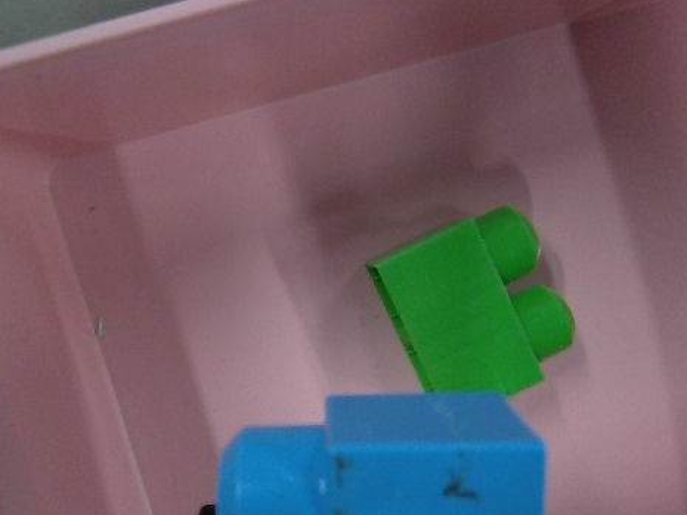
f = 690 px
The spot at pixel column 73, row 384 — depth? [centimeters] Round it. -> Maybe 23 centimeters.
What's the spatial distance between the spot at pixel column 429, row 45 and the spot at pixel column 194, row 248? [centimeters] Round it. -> It's about 12 centimeters.
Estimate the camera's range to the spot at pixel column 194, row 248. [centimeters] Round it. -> 27 centimeters.
